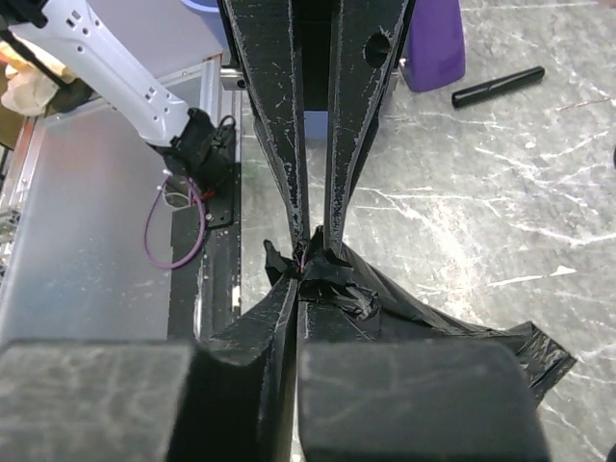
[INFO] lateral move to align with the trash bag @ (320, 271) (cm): 0.7 to the right
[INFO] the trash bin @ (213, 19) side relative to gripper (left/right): left
